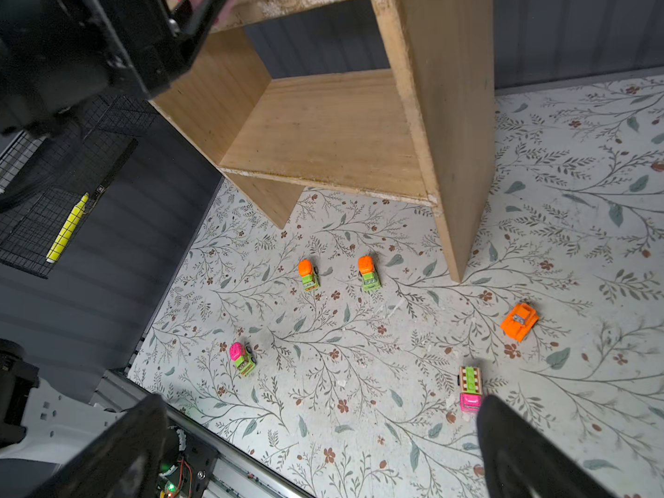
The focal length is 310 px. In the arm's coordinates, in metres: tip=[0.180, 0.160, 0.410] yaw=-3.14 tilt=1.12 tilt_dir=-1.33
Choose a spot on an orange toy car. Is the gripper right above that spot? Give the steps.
Orange toy car: at (523, 317)
Going straight down, the gripper lands at: (458, 447)
Error right in the picture ≈ 0.112 m
Error up in the picture ≈ 0.129 m
Picture right, in the arm's axes = (cos(yaw), sin(yaw)) = (cos(-3.14), sin(-3.14)) = (-1.000, -0.002)
Picture up, in the arm's axes = (-sin(yaw), cos(yaw)) = (0.002, -1.000)
Move = error right × picture right + error up × picture up = 0.112 × (-1.000, -0.002) + 0.129 × (0.002, -1.000) = (-0.112, -0.129) m
Target = tip + move = (0.180, 0.160) + (-0.112, -0.129) = (0.068, 0.031) m
Distance to move = √((-0.112)² + (-0.129)²) = 0.171 m
Lined up (within 0.02 m)? 0.171 ≥ 0.02, so no
